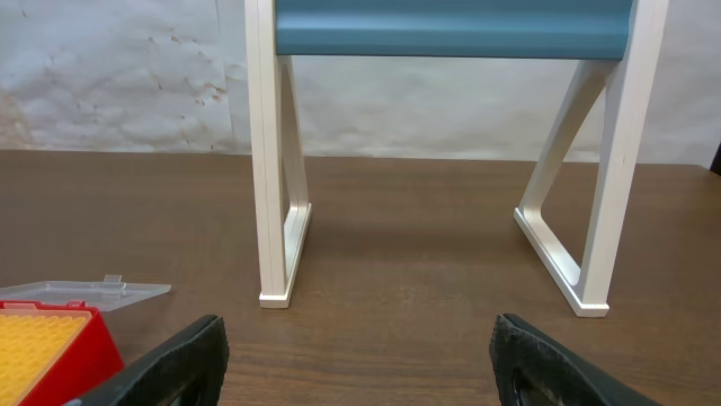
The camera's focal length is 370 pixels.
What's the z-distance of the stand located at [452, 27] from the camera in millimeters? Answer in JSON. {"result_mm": 266}
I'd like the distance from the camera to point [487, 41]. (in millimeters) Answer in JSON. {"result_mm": 268}
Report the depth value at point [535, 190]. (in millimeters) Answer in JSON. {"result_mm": 422}
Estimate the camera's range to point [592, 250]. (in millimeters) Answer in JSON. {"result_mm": 305}
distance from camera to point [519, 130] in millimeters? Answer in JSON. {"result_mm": 601}
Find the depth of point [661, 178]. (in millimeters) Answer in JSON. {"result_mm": 563}
